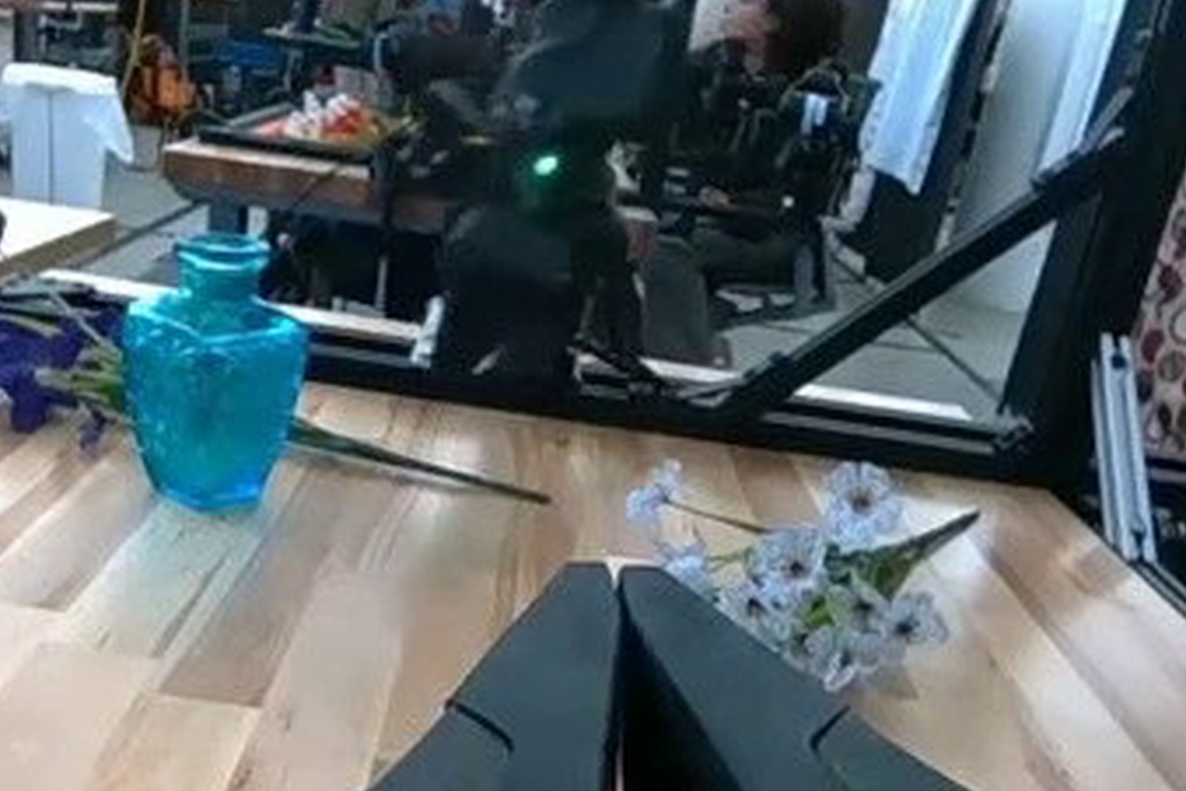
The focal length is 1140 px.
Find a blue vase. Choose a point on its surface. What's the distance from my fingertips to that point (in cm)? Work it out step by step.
Where the fingertips would meet: at (627, 624), depth ≈ 11.0 cm
Blue vase: at (215, 348), depth ≈ 50.5 cm
Forward = object depth - fingertip depth = 50.5 - 11.0 = 39.5 cm
Right of the fingertips ≈ -14.7 cm
Down from the fingertips ≈ -5.4 cm
Distance = √(forward² + right² + down²) = √(39.5² + (-14.7)² + (-5.4)²) = 42.5 cm
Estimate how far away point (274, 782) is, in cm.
37.3
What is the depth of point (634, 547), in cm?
58.7
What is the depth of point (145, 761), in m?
0.373
